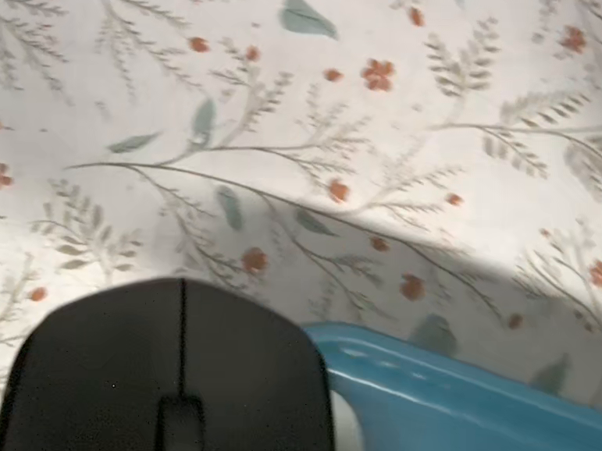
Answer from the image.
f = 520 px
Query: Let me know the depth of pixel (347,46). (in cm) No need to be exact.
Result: 28 centimetres.
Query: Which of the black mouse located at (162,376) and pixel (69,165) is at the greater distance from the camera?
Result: Pixel (69,165).
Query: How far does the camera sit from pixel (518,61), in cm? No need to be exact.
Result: 31 centimetres.
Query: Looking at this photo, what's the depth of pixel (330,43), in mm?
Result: 280 millimetres.
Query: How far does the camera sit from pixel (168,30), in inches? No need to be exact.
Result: 10 inches.
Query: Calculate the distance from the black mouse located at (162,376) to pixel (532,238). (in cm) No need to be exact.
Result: 26 centimetres.
